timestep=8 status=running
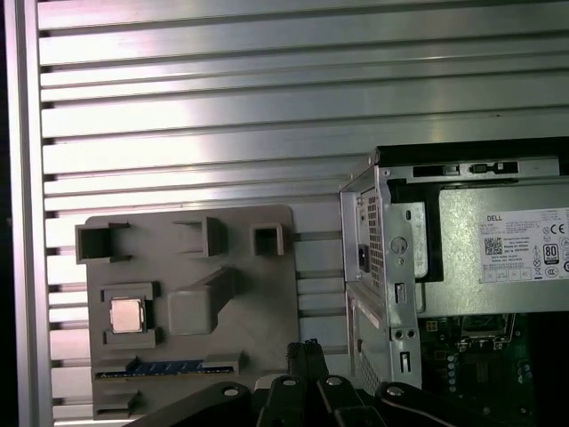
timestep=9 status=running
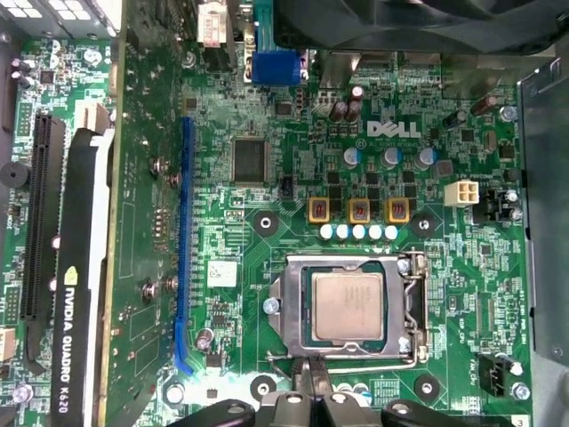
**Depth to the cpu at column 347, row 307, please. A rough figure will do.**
Maybe 16 centimeters.

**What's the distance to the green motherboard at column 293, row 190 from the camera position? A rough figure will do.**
About 17 centimeters.

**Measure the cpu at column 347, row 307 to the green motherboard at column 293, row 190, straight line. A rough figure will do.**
Roughly 6 centimeters in a straight line.

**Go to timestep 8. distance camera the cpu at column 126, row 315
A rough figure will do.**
Its depth is about 35 centimeters.

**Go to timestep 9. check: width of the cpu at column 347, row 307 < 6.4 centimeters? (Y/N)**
Y.

